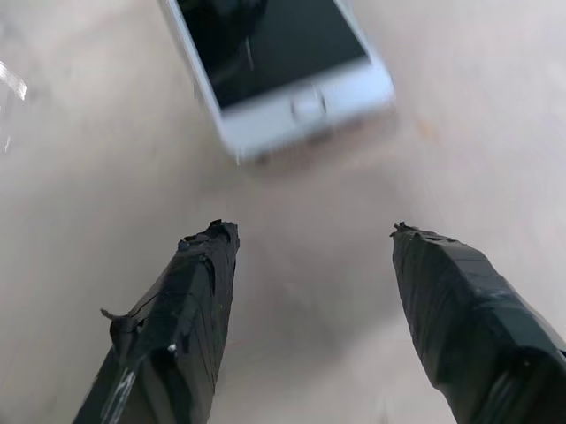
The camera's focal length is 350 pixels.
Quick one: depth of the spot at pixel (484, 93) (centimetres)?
13 centimetres
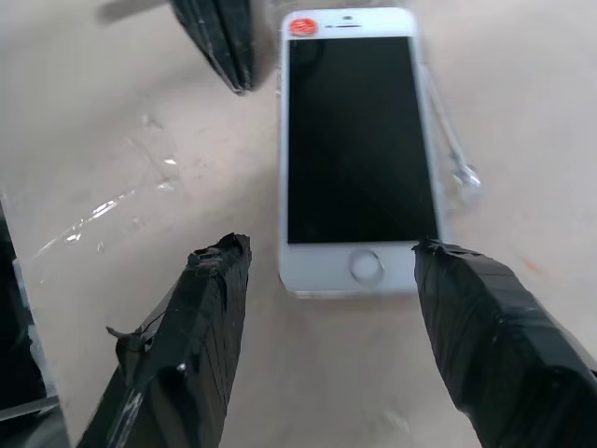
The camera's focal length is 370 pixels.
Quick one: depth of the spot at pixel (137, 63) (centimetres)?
17 centimetres
